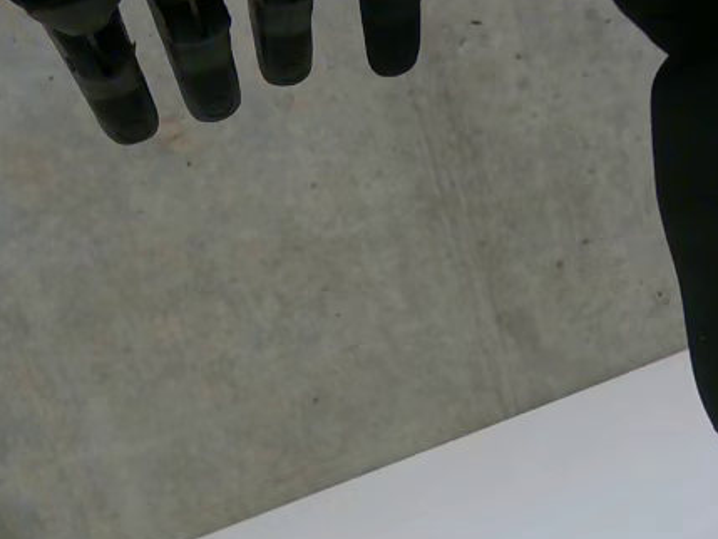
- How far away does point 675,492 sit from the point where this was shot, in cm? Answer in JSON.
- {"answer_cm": 51.2}
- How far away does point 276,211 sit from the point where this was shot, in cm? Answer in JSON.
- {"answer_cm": 68.8}
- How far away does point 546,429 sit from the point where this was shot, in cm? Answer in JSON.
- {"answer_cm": 68.8}
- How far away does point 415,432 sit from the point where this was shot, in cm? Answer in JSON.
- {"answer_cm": 73.2}
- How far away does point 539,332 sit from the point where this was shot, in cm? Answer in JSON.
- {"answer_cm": 73.8}
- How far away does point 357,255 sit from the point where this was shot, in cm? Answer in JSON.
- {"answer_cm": 70.3}
